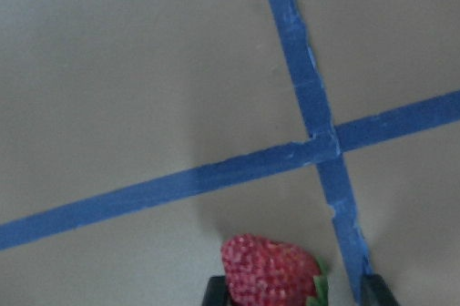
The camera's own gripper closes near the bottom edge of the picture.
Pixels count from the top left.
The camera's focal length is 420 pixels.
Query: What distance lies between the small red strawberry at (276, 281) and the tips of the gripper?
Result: Around 0.031 m to the small red strawberry at (276, 281).
